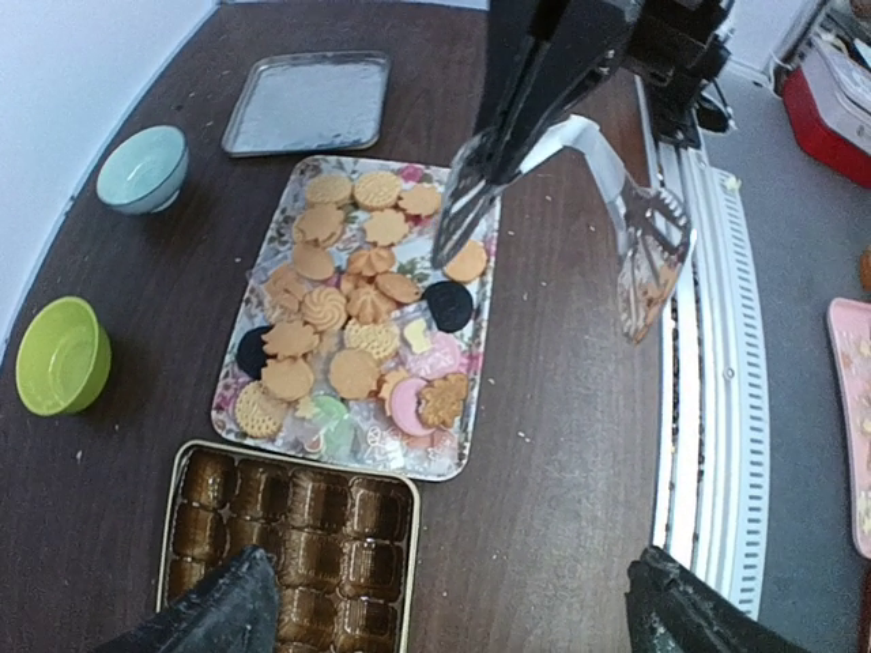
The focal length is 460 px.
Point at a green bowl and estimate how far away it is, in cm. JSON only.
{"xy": [64, 353], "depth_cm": 35.1}
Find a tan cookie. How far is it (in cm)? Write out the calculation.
Location: (355, 373)
Opposite edges: (354, 350), (354, 399)
Apparent size = 399 - 350 = 49 px
Actual size ≈ 3.8 cm
Depth = focal length · actual size / apparent size = 460 · 3.8 / 49 = 35.7 cm
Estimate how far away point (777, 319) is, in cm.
41.3
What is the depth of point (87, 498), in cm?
31.8
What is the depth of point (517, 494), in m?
0.347
